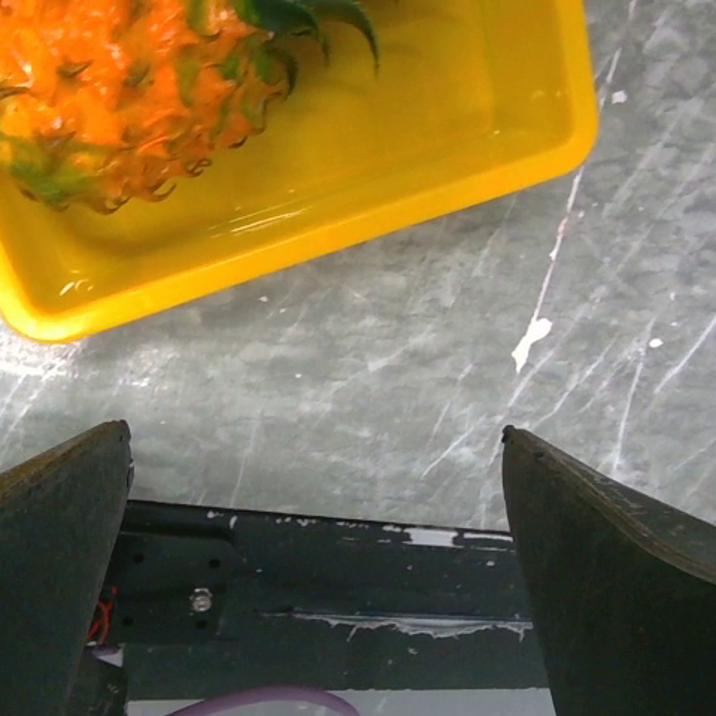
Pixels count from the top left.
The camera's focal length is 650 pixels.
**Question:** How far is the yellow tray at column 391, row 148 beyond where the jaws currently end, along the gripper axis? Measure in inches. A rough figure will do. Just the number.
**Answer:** 8

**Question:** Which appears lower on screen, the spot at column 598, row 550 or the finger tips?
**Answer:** the spot at column 598, row 550

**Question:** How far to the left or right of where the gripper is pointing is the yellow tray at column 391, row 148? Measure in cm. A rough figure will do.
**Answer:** 3 to the right

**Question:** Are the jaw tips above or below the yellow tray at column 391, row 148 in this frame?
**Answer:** below

